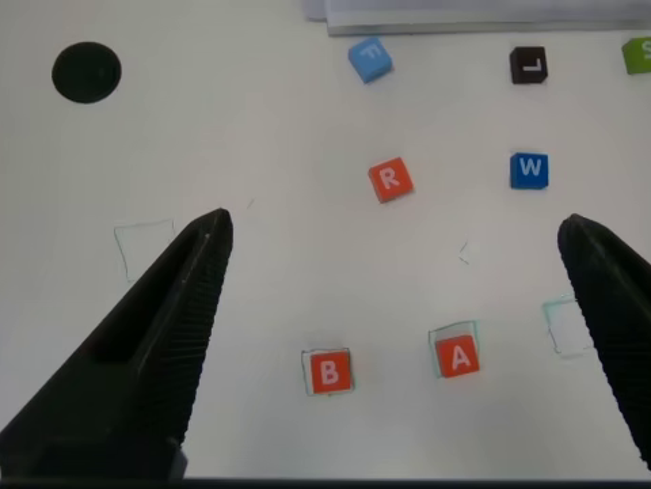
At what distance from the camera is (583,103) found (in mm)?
405

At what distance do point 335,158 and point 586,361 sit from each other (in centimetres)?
28.8

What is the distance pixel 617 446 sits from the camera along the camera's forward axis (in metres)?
0.360

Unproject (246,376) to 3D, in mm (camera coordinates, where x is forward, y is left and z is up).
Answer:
(367, 65, -109)

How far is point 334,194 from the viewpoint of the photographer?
0.390 metres

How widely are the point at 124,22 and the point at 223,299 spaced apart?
0.270 m

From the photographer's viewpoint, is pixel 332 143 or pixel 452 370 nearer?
pixel 452 370

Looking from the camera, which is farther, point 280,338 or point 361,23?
point 361,23

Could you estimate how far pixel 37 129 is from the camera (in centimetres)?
39.8

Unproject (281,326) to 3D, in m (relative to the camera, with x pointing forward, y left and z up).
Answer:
(0.374, 0.036, -0.069)

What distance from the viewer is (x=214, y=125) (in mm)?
399

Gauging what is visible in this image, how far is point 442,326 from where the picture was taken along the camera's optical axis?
37.4 centimetres

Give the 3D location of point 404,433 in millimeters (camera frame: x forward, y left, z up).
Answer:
(361, -67, -158)

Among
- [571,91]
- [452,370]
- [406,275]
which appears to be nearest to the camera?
[452,370]

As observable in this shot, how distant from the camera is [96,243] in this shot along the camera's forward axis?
38.3 centimetres

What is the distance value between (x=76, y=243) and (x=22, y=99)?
139 millimetres

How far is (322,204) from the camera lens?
38.9 centimetres

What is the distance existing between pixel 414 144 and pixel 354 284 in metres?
0.139

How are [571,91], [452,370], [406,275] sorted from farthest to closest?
1. [571,91]
2. [406,275]
3. [452,370]

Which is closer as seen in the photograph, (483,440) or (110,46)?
(483,440)

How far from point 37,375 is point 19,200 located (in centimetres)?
14.7

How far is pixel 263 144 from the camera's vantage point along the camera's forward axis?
39.6 cm

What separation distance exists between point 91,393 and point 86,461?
0.011m
